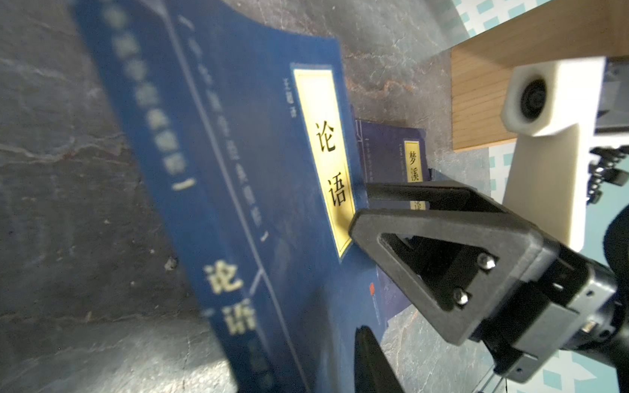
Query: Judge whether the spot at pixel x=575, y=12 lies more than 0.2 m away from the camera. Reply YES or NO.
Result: YES
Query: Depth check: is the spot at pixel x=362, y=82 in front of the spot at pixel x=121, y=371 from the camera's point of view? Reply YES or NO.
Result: NO
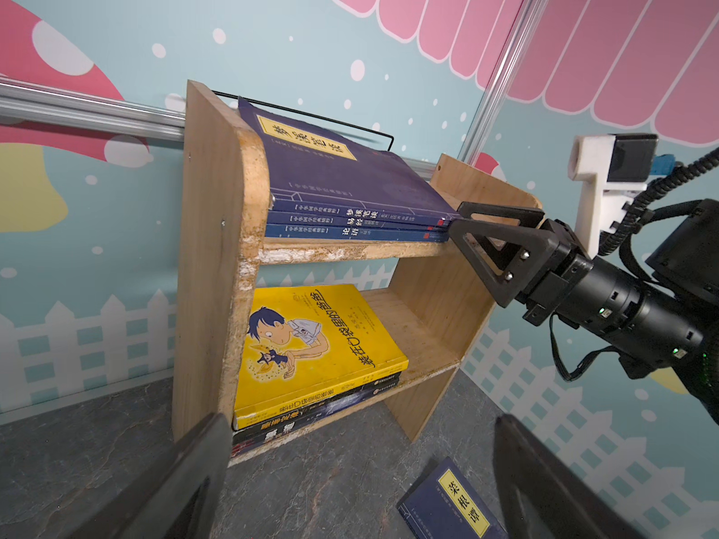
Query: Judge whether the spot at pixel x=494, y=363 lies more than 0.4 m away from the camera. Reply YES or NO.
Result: YES
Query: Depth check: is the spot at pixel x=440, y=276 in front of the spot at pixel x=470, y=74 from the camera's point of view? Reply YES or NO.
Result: YES
